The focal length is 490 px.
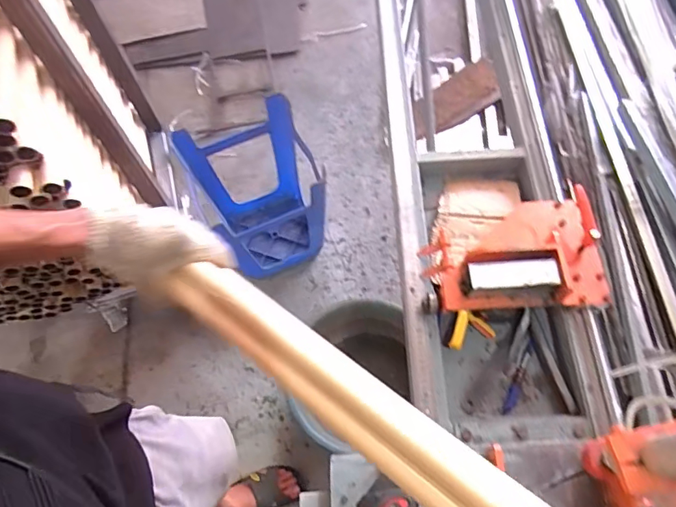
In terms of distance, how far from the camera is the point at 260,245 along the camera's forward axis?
156.1 cm

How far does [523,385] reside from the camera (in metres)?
0.773

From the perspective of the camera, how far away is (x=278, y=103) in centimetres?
132.0

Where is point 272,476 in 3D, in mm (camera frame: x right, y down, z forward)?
(-166, 567, 1241)

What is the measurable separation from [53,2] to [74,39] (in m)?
0.082

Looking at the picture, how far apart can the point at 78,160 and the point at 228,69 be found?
1.124m

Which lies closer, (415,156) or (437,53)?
(415,156)

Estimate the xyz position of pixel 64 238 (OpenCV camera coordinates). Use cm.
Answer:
(-25.6, -1.4, 45.6)

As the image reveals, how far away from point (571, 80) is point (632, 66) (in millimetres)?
182

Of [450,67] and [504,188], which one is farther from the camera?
[450,67]

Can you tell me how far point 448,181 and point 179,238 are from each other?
59.1 centimetres

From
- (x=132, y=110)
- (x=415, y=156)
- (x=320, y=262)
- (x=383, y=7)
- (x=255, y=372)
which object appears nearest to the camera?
(x=415, y=156)

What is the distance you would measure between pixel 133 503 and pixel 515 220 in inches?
26.02

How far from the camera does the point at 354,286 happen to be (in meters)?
1.490

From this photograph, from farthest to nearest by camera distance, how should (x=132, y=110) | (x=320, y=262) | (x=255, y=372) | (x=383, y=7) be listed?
(x=320, y=262), (x=255, y=372), (x=132, y=110), (x=383, y=7)

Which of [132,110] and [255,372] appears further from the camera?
[255,372]

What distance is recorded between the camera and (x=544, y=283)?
27.43 inches

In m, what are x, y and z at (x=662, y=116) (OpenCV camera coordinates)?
(1.003, -0.423, 1.506)

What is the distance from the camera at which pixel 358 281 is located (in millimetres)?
1495

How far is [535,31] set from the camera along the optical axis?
1.822 m

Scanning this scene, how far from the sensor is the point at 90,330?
1.445m

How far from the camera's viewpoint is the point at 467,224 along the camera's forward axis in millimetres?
869

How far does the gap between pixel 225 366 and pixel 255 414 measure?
0.513ft
